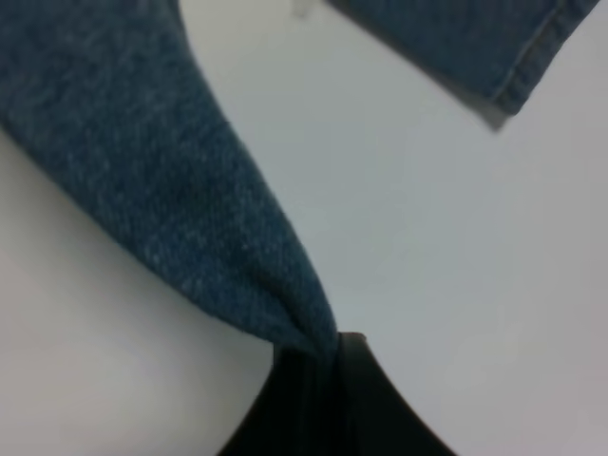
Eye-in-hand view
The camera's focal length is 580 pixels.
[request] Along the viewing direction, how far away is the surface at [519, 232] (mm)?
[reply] 367mm
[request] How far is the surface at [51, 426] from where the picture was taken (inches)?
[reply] 12in
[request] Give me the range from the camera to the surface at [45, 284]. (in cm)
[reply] 28cm
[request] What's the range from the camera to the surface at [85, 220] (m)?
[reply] 0.28m
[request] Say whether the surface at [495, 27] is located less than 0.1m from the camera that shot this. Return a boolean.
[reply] False
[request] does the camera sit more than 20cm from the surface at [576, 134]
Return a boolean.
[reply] True
